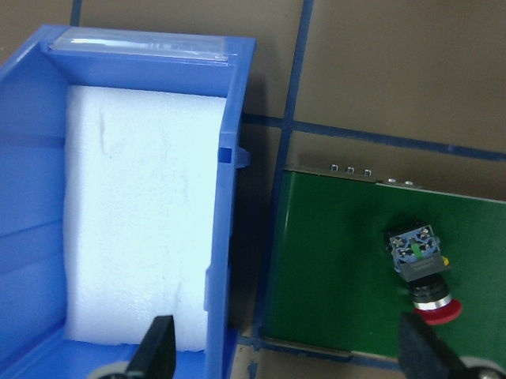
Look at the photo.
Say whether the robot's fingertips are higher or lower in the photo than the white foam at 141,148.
The robot's fingertips are lower in the photo.
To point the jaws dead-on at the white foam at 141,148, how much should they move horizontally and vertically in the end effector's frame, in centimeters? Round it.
It's 13 cm left and 8 cm up.
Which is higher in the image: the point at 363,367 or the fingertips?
The fingertips are higher in the image.
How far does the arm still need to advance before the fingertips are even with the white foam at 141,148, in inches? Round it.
It's 8 in.
